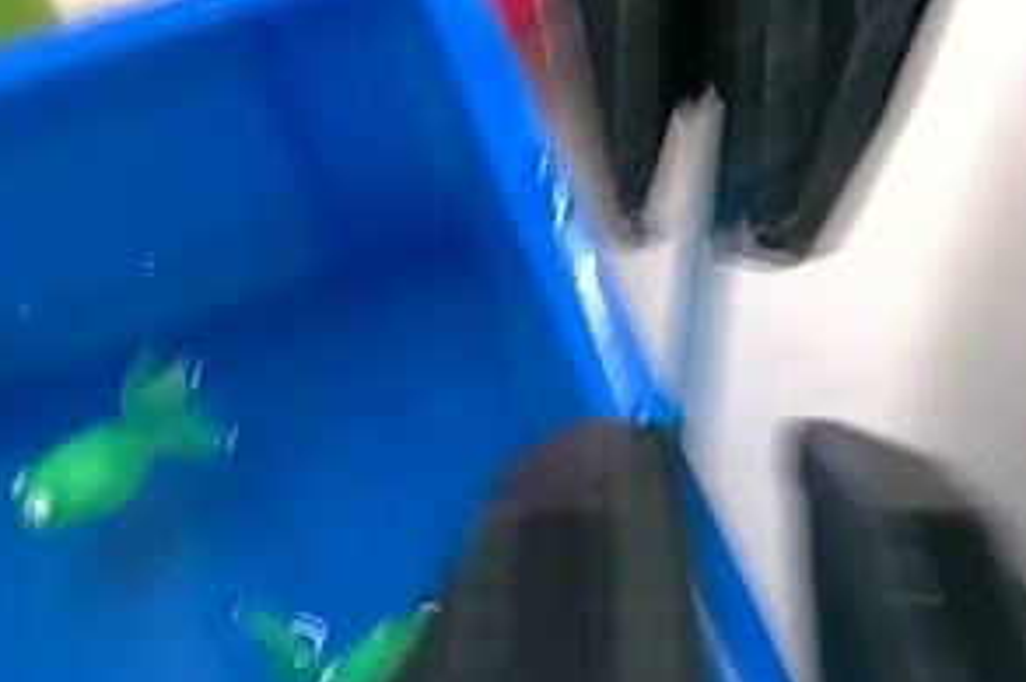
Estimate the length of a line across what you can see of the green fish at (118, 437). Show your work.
Real size ≈ 3.6 cm
Edges: (16, 493), (191, 398)
Size in pixels = sqrt((191 - 16)^2 + (493 - 398)^2) = 199 px
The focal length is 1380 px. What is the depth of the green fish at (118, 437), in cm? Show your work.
Distance = focal length * real size / size in pixels = 1380 * 3.6 / 199 = 25.0 cm
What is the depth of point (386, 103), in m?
0.244
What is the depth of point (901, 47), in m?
0.099
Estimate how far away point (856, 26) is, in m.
0.097
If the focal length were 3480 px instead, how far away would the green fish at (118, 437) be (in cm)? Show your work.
Distance = focal length * real size / size in pixels = 3480 * 3.6 / 199 = 63.0 cm
